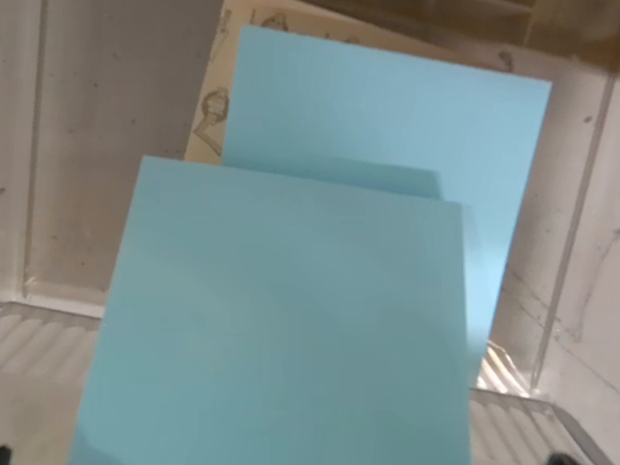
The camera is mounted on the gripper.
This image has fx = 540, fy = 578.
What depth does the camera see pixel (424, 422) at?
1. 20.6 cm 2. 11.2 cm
2
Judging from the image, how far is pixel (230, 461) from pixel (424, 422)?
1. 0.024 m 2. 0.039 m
2
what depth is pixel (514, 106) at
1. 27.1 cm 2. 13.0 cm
2
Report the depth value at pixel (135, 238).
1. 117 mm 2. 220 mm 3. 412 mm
1
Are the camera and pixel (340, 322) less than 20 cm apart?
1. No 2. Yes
2
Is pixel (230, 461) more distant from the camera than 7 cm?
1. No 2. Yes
2
